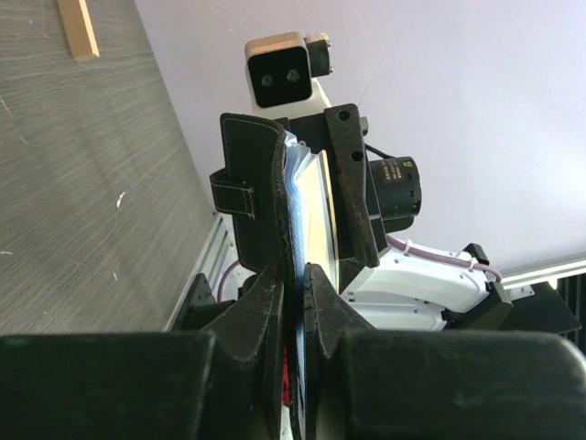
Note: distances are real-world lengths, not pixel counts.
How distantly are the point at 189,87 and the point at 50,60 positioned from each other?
1.033ft

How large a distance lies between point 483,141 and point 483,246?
217 mm

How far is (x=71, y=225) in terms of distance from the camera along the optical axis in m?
0.342

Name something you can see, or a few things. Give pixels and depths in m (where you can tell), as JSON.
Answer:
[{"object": "card holder", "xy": [251, 182]}, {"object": "worktop", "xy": [20, 182], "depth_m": 0.296}]

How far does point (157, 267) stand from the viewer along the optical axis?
1.573ft

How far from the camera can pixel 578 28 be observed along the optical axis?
63.8 cm

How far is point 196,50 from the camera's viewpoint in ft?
2.120

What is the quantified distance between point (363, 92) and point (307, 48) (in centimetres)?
43.6

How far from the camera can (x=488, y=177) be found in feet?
2.434

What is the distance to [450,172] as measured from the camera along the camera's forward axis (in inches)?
29.04

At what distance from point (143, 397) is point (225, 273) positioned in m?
0.696

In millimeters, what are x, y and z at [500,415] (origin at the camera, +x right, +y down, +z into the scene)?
(16, 15, 30)

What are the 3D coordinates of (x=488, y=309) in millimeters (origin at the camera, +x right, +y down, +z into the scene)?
(229, 104, 456)

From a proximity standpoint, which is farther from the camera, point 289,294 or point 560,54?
point 560,54

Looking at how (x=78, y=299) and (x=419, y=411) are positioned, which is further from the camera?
(x=78, y=299)

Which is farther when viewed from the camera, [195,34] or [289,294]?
[195,34]

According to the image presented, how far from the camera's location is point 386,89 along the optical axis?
67.4 cm

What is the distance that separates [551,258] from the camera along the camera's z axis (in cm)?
81.4
